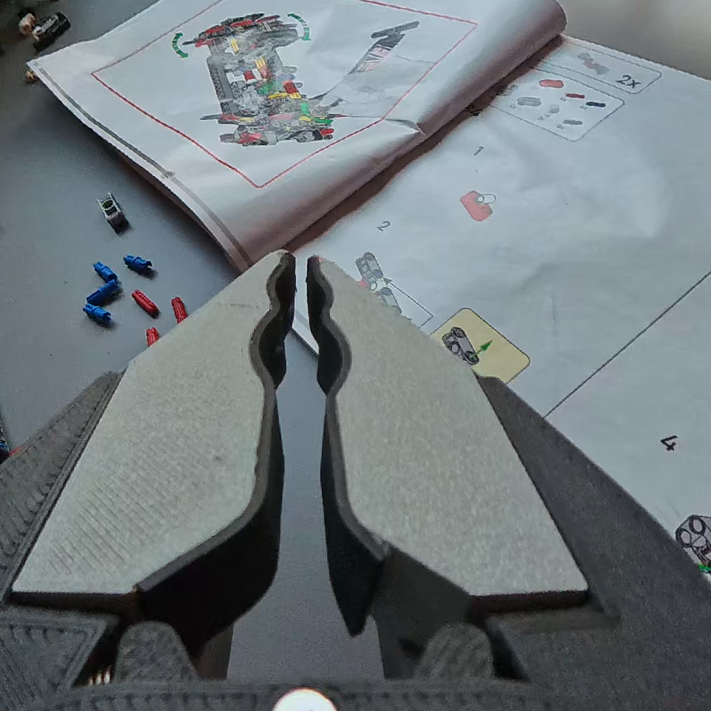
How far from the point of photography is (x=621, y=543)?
75 millimetres

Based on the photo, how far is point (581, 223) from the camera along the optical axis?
0.744 feet

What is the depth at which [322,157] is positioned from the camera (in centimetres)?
25.3

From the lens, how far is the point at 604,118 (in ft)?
0.827

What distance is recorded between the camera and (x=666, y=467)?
179 mm

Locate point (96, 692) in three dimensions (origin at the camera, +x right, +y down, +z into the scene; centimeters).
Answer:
(-2.3, 2.9, 5.2)

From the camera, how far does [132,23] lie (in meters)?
0.376

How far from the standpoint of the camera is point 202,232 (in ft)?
0.873

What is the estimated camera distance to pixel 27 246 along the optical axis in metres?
0.285

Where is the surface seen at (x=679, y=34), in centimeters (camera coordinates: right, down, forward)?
(14.1, -14.4, 27.1)

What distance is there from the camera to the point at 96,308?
0.247 m

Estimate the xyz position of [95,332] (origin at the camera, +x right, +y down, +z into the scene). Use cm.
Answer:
(-11.4, -1.1, 24.7)
